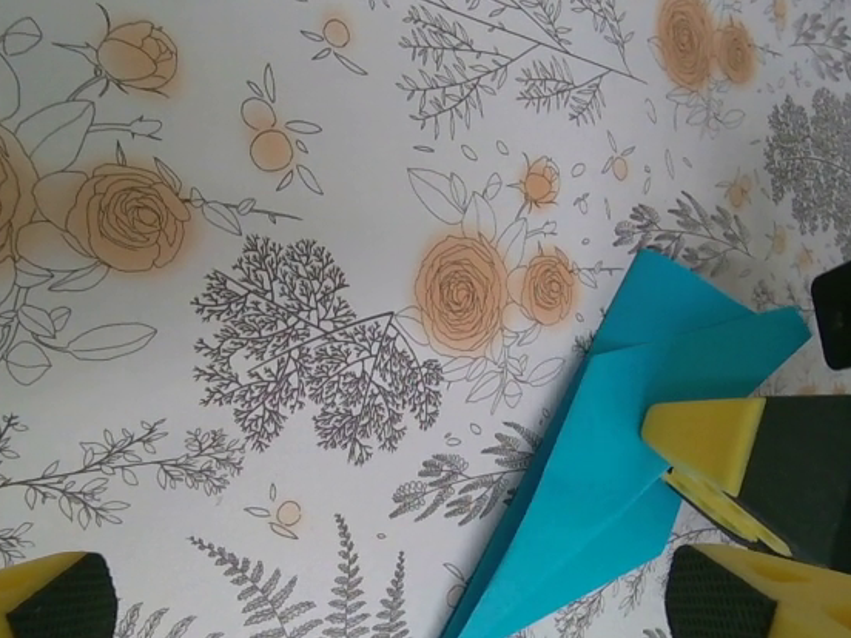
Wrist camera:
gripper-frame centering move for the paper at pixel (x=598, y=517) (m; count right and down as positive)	[0.080, 0.078]
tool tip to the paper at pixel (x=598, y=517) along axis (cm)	10.3
